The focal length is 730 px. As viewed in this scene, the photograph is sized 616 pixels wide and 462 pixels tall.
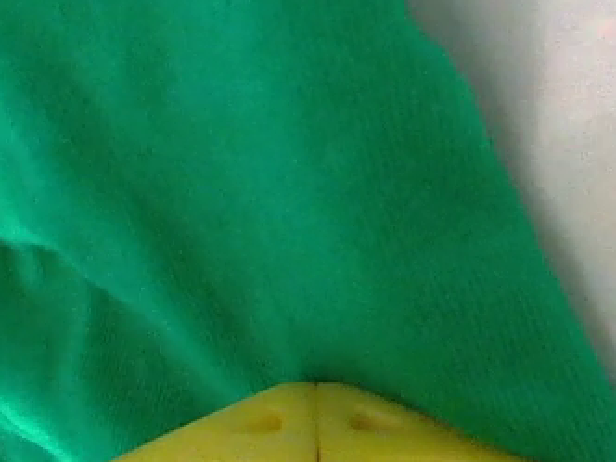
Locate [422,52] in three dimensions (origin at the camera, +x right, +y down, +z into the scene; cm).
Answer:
(1.1, -1.7, 6.9)

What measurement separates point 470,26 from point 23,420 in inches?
4.52

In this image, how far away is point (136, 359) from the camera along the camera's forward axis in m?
0.124

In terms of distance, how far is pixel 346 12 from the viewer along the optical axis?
72 millimetres

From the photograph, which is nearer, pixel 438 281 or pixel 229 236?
pixel 438 281

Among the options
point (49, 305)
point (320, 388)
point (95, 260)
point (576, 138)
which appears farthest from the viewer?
point (49, 305)

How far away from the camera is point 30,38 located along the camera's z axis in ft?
0.358

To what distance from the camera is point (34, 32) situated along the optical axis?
10.8 centimetres

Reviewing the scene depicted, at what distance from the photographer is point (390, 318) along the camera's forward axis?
80mm

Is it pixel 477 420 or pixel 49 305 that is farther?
pixel 49 305

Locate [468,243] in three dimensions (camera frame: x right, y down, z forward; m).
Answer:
(0.016, 0.001, 0.073)

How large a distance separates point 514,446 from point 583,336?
13 mm

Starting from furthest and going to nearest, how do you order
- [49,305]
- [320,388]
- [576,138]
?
[49,305]
[320,388]
[576,138]

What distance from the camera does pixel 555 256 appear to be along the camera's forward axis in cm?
6.9

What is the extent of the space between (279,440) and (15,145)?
0.070 meters

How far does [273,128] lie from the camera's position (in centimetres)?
8.4

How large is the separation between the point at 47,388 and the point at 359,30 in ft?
0.318

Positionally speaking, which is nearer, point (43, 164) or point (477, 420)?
point (477, 420)

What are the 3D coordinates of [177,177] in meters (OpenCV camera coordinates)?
(-0.018, -0.008, 0.101)

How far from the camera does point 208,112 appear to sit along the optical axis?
0.092 m

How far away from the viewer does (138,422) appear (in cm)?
12.4

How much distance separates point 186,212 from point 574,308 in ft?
0.178
